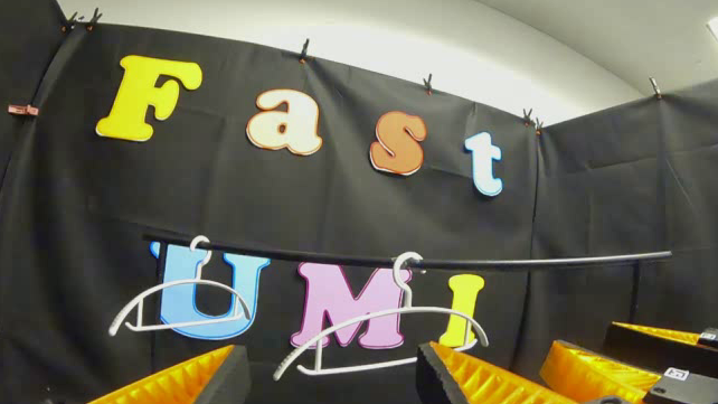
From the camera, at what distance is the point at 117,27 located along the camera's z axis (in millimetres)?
928

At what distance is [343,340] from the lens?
3.108 feet

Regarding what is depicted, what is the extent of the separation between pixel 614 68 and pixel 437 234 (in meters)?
2.560

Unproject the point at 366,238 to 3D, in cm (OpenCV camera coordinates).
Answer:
(2.2, 12.5, 105.5)

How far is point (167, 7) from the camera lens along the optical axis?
135.3 centimetres

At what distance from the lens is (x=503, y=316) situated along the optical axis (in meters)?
1.109

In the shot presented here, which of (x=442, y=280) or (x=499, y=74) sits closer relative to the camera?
(x=442, y=280)

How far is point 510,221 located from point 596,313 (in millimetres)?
509

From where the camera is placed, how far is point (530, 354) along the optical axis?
3.459 ft

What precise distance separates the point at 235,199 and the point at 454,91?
1.023 meters

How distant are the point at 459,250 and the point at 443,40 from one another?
1.347 m

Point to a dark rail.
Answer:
(536, 263)

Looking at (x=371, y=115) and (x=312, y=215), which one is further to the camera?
(x=371, y=115)

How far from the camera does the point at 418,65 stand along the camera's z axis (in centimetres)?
167.4

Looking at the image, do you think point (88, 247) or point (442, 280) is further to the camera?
point (442, 280)

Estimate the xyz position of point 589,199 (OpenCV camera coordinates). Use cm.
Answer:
(81.6, 0.3, 107.1)

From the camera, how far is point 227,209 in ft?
3.066

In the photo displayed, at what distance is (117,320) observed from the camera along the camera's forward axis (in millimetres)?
421
